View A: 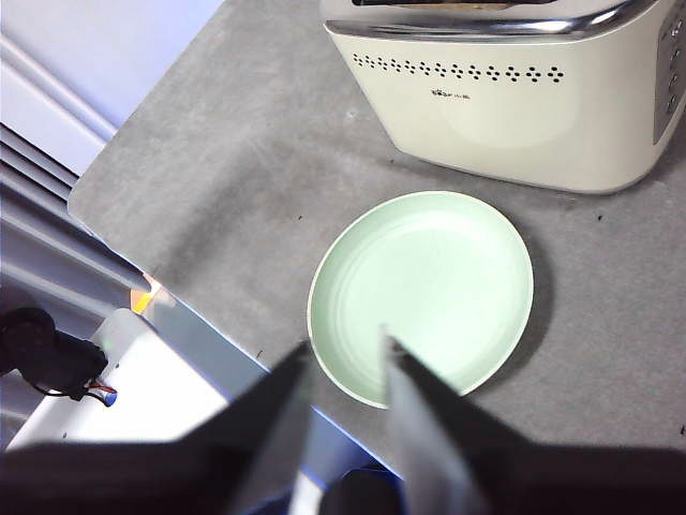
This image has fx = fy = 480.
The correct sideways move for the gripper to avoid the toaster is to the left.
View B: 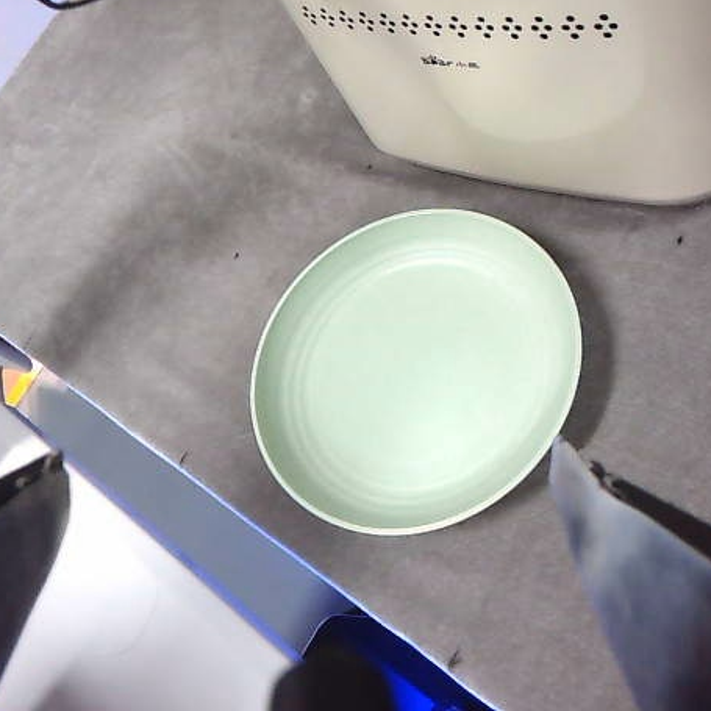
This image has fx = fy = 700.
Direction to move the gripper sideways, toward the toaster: right.
